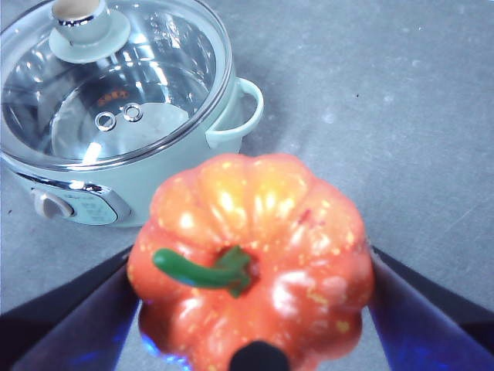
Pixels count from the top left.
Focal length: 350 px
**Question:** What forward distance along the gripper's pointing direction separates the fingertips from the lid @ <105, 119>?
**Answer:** 16.5 cm

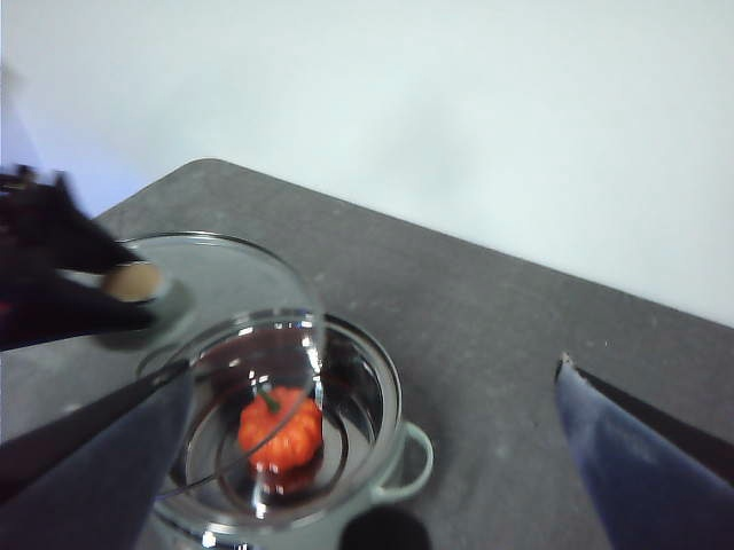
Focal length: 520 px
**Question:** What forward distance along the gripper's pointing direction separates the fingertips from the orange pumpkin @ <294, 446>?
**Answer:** 27.2 cm

